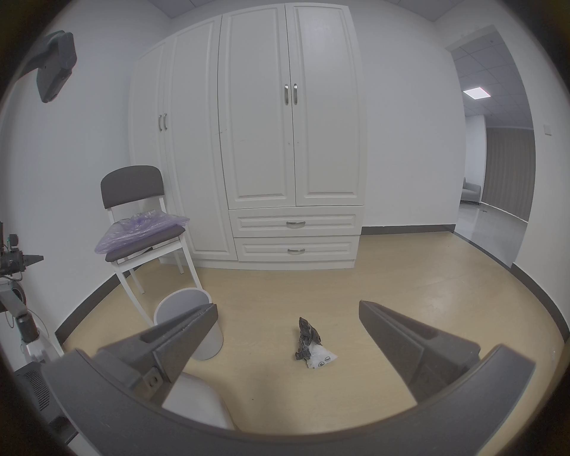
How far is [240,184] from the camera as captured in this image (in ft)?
2.709

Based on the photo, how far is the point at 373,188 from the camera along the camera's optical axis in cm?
130.3

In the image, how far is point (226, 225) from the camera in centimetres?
92.6

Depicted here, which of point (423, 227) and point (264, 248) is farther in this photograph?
point (423, 227)

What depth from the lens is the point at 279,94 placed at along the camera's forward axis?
24.80 inches

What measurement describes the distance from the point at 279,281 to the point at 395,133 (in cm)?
159.1

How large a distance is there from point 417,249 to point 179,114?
2.098m

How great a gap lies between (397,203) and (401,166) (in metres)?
0.366

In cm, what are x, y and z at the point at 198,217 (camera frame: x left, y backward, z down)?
(56.0, -91.8, -7.4)

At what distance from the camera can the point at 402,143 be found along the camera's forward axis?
1.097m

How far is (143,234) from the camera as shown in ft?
1.685

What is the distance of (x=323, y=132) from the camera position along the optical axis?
696 millimetres

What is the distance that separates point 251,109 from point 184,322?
90.8 cm

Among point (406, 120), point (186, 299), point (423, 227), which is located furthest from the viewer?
point (423, 227)

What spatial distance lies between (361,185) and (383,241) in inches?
33.11

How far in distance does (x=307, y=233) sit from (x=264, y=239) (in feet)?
0.870

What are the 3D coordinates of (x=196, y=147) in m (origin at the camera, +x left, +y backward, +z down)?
(0.513, -0.752, -0.467)

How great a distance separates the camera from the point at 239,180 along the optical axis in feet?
2.680

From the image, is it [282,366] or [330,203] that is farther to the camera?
[330,203]

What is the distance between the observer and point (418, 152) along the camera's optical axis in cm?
110.7

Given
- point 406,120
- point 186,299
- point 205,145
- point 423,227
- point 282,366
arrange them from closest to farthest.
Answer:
1. point 282,366
2. point 186,299
3. point 205,145
4. point 406,120
5. point 423,227

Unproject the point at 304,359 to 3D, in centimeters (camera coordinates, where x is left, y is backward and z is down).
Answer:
(-7.5, -48.3, 50.5)

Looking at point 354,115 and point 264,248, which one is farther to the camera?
point 264,248
